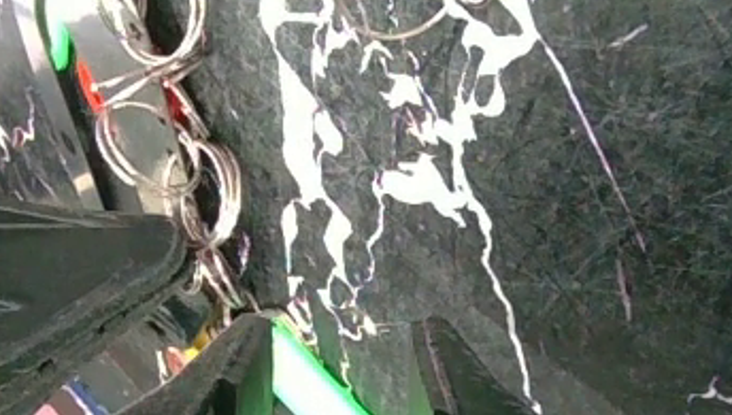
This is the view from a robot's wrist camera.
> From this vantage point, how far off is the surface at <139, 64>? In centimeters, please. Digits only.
20.0
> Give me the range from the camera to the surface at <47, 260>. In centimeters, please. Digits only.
19.9
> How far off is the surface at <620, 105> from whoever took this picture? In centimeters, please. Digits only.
11.5
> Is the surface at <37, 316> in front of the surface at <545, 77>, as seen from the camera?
no
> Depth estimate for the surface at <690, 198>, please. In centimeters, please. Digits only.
11.3
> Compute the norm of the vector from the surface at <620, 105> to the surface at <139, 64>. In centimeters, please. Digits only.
11.8
